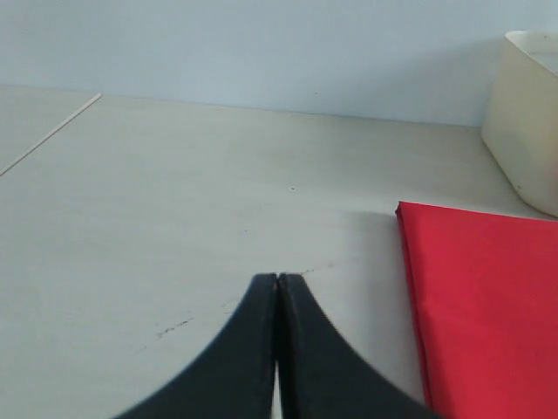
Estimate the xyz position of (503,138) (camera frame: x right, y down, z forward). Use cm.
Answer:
(28.9, -6.6, 55.3)

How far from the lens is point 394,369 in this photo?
1.026 feet

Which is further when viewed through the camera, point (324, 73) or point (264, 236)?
point (324, 73)

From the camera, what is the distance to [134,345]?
32.4cm

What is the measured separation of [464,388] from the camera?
11.05 inches

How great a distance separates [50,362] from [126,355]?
0.05m

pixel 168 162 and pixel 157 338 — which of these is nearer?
pixel 157 338

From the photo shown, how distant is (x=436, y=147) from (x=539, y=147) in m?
0.16

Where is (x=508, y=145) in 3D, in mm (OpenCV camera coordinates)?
(287, -55, 537)

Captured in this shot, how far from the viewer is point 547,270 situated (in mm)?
382

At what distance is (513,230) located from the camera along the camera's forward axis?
42.6 cm

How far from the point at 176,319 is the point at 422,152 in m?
0.41

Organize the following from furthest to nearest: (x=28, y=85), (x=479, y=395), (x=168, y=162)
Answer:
(x=28, y=85) → (x=168, y=162) → (x=479, y=395)

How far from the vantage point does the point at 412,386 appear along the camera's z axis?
0.30 meters

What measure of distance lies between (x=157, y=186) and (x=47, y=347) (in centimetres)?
22.3

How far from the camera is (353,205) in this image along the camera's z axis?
0.48m

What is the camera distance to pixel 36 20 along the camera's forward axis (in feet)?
2.26

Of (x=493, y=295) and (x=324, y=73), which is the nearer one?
(x=493, y=295)

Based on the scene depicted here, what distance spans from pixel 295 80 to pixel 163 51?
21.4cm

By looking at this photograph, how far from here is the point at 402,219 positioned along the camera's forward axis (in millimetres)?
437

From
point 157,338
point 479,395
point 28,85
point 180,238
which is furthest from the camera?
point 28,85

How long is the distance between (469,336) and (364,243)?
0.445 feet

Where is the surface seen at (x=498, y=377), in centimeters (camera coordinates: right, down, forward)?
(14.8, 12.5, 29.0)
